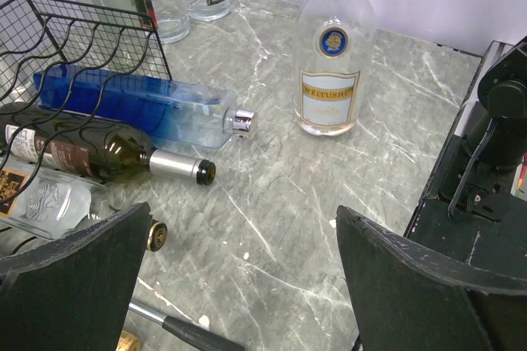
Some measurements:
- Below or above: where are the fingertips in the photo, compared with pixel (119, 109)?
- Below
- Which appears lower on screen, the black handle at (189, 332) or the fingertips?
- The black handle at (189, 332)
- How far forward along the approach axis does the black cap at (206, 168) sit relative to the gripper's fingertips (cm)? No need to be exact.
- Approximately 14 centimeters
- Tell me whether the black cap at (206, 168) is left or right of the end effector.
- Left
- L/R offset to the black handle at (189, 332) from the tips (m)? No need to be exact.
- Left: 0.05 meters
